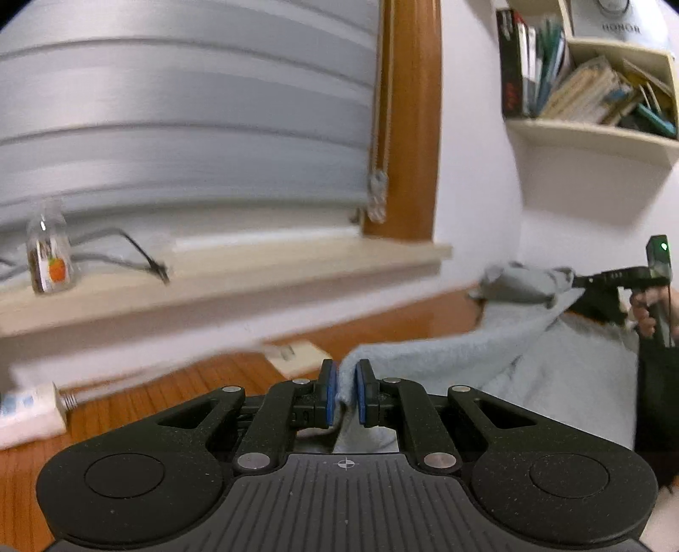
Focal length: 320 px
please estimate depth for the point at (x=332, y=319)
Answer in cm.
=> 48.0
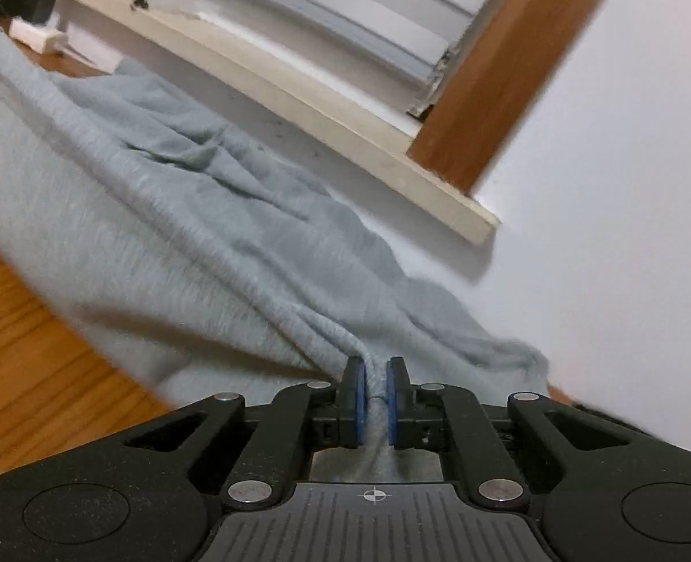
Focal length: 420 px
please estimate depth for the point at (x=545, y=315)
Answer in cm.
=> 40.5
